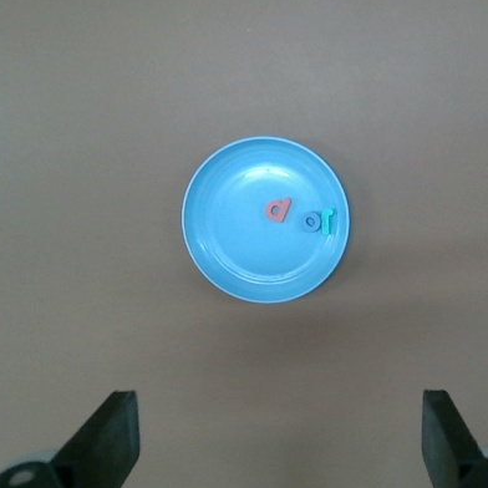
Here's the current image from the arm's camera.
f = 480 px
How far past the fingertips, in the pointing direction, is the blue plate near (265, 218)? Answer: Approximately 42.0 cm.
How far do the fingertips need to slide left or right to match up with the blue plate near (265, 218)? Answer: Roughly 4.7 cm left.
